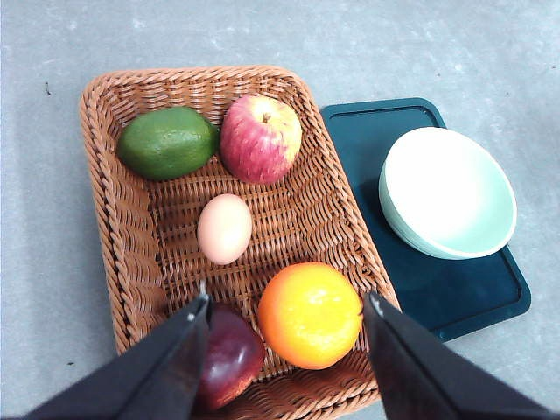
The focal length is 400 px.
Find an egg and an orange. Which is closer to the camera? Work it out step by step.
Egg: pixel (224, 229), depth ≈ 31.3 cm
Orange: pixel (310, 306), depth ≈ 28.3 cm
Depths: 28.3 < 31.3
Closer: orange
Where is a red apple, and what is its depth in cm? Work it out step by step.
Pixel: (261, 129)
Edges: (249, 182), (270, 98)
Size in pixels = sqrt((270 - 249)^2 + (182 - 98)^2) = 87 px
Real size ≈ 7.6 cm
Distance = focal length * real size / size in pixels = 400 * 7.6 / 87 = 34.9 cm
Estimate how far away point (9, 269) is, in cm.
30.6
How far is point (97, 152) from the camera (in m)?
0.300
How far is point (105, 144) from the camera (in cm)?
31.0
